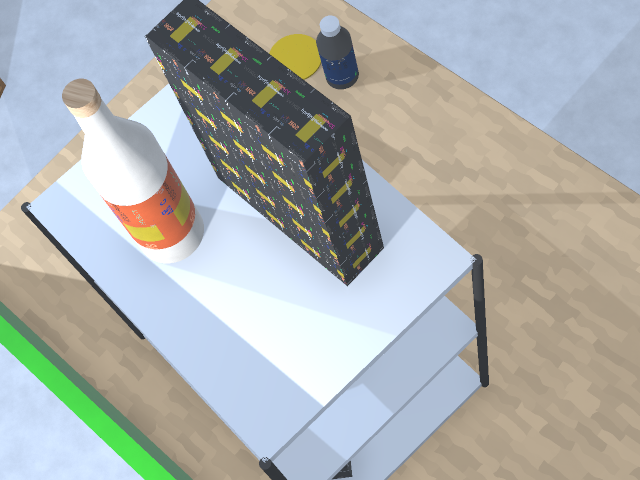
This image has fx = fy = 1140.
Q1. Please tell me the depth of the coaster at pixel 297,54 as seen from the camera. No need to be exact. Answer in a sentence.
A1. The photo places the coaster at pixel 297,54 at a depth of 188 cm.

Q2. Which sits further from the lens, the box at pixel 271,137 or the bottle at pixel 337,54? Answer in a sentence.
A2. In this photo, of the bottle at pixel 337,54 and the box at pixel 271,137, the more distant one is the bottle.

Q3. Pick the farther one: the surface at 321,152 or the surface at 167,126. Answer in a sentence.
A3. Between the surface at 321,152 and the surface at 167,126, the more distant from the lens is the surface at 167,126.

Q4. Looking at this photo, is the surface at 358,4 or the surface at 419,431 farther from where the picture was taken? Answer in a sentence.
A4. As for the surface at 358,4 and the surface at 419,431, the farther away is the surface at 358,4.

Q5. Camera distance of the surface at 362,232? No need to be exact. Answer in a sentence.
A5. Seen from the camera, the surface at 362,232 lies at a depth of 114 cm.

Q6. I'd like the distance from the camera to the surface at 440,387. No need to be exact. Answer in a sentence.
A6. The distance from the camera to the surface at 440,387 is 161 cm.

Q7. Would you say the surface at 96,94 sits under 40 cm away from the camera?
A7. No

